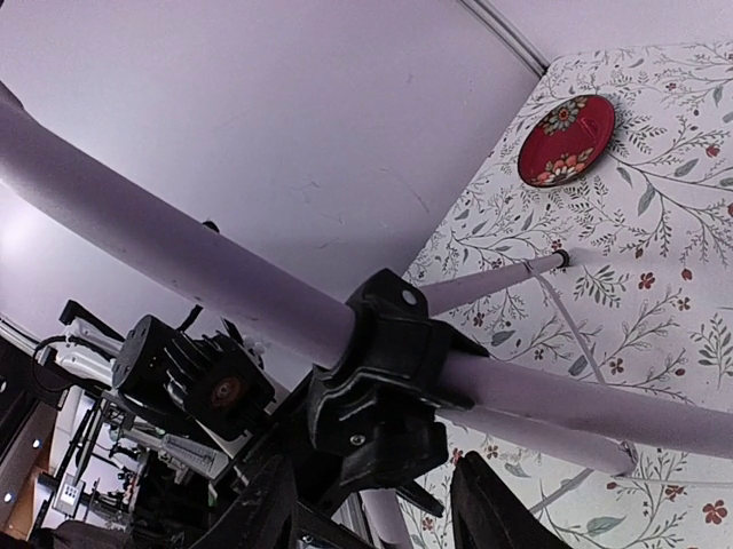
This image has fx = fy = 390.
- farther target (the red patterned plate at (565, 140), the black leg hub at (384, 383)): the red patterned plate
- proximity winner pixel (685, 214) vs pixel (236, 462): pixel (236, 462)
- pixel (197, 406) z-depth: 0.139 m
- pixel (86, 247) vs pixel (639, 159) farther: pixel (86, 247)
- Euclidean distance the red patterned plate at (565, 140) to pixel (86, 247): 0.806 m
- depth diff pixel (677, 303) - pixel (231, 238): -0.407 m
